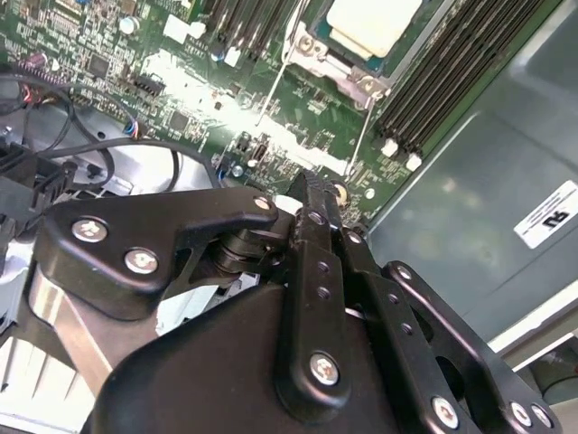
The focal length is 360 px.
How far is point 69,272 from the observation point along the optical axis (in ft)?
0.21

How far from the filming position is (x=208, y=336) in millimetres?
65

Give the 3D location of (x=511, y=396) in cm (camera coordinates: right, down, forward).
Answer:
(5.3, 4.3, 8.4)

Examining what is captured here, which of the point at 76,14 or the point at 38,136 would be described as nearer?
the point at 76,14

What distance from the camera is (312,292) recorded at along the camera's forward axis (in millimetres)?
80

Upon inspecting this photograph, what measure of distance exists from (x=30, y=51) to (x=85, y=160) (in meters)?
0.08

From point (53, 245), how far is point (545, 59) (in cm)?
25.1

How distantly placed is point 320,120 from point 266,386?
0.21m

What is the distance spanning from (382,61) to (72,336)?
215 millimetres

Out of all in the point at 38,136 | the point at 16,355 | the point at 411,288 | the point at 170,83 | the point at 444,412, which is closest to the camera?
the point at 444,412

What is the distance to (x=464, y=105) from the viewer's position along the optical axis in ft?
0.77

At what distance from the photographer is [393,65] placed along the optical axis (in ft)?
0.73

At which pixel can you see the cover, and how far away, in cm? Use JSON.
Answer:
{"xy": [312, 50], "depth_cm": 21.4}

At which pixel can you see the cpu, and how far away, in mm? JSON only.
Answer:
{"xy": [372, 20], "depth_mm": 203}

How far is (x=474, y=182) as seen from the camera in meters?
0.20

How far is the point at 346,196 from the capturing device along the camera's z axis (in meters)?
0.27

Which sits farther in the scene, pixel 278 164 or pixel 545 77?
pixel 278 164

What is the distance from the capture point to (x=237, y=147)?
0.26 m

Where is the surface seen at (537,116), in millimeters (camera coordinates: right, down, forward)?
(130, -51, 184)
